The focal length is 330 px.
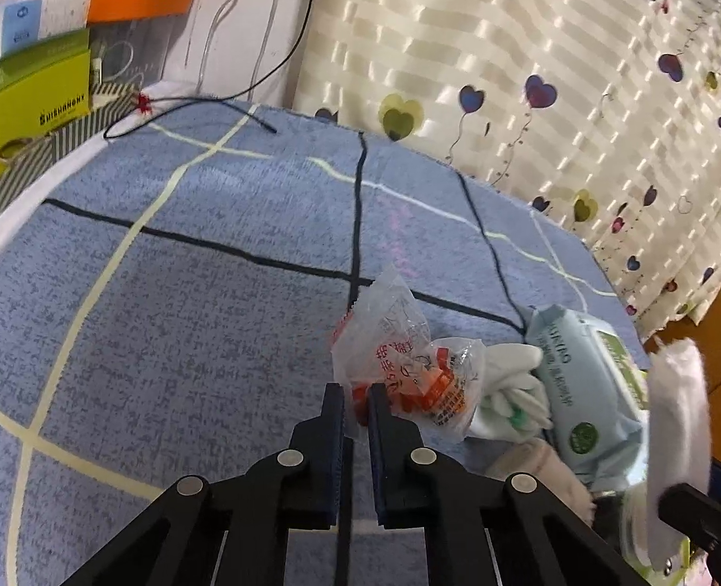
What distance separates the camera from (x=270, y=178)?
281 millimetres

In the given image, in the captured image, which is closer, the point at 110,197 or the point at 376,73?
the point at 110,197

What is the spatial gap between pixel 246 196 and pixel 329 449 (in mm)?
228

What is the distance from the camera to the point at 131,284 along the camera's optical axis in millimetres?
162

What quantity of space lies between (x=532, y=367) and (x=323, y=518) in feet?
0.519

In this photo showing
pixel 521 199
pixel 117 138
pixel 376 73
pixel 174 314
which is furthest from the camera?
pixel 521 199

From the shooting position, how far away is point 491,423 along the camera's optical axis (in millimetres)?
164

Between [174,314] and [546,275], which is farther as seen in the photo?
[546,275]

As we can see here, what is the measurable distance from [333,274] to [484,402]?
0.430ft

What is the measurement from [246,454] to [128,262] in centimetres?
14.1

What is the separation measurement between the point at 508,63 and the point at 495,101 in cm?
7.6

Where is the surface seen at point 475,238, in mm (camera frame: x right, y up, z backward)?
(132, 64, -356)

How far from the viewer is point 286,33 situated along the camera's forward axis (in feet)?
1.345

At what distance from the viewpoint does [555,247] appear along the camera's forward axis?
0.472 metres

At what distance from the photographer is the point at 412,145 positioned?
18.56 inches

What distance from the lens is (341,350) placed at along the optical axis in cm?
12.7

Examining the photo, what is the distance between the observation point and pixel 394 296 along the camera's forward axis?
13.6cm

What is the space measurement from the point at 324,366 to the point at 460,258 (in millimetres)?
193

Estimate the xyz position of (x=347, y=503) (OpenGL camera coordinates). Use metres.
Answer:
(-0.006, -0.101, -0.133)

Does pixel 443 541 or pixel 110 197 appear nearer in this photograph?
pixel 443 541

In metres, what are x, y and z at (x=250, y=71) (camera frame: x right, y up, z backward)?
(-0.188, 0.393, -0.454)

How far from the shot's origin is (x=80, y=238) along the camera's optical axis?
0.163 metres

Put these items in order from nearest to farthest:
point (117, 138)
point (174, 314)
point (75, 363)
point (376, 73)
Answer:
1. point (75, 363)
2. point (174, 314)
3. point (117, 138)
4. point (376, 73)
